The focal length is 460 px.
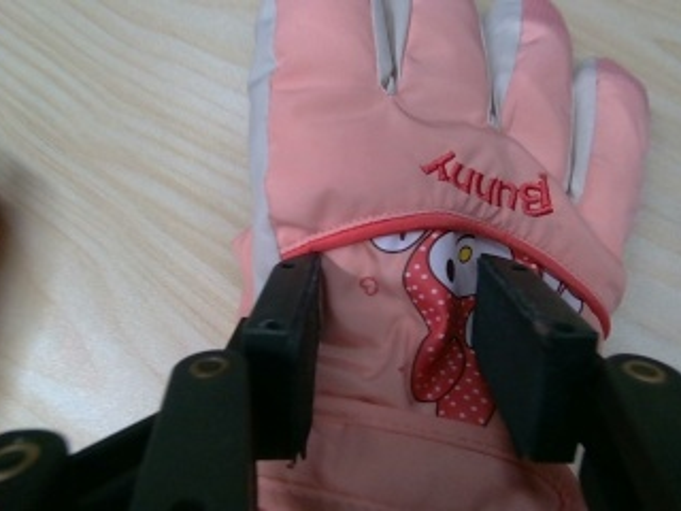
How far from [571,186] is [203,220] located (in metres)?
0.108

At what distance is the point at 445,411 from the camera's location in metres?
0.087

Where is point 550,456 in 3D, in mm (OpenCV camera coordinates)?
(32, 31, 69)

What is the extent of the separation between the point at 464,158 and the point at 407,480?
63 millimetres

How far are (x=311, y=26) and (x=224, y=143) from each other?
2.52 inches

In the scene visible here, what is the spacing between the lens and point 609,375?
0.063 metres

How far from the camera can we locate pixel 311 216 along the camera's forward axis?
0.314 feet

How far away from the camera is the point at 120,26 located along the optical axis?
17.1 cm

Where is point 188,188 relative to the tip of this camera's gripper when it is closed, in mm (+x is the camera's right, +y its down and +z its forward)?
(-62, -29, 42)

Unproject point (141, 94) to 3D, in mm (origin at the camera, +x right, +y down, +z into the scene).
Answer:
(-70, -56, 164)

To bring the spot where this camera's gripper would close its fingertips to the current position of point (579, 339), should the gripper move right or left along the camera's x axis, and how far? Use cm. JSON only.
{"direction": "right", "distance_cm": 2.2}

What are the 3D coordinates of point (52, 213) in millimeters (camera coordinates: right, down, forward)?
(-96, -14, 156)

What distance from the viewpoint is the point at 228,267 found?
14.6 centimetres

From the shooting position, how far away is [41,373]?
143mm

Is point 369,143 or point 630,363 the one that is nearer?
point 630,363

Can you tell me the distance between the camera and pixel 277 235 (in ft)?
0.323

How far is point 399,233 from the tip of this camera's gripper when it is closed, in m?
0.021

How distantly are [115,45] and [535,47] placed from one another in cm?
14.5

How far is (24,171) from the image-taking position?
161 mm

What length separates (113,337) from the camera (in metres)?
0.144

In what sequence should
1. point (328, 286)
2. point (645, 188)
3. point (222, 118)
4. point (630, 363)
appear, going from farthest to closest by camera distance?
point (222, 118) → point (645, 188) → point (328, 286) → point (630, 363)

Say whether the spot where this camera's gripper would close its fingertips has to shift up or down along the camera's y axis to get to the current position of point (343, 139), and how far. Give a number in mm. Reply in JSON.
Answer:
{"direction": "up", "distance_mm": 31}

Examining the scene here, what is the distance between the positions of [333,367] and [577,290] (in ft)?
0.173

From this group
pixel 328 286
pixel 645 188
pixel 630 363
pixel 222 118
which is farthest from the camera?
pixel 222 118

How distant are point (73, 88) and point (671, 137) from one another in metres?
0.202

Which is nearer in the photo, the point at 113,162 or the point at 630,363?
the point at 630,363
